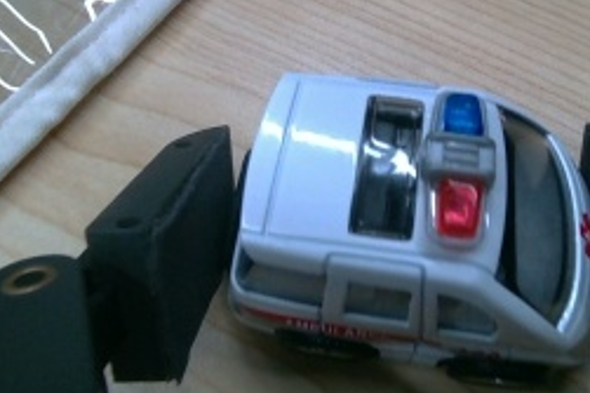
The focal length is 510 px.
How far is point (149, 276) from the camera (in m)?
0.060
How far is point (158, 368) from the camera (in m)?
0.063
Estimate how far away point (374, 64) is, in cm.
12.4
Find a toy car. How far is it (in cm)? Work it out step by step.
Location: (419, 243)
Endpoints: (406, 358), (440, 87)
Span in the image = √((440 − 406)² + (358 − 87)²) = 273 px
True span ≈ 4.1 cm
Depth = focal length × true span ÷ span in the image = 510 × 4.1 ÷ 273 = 7.7 cm
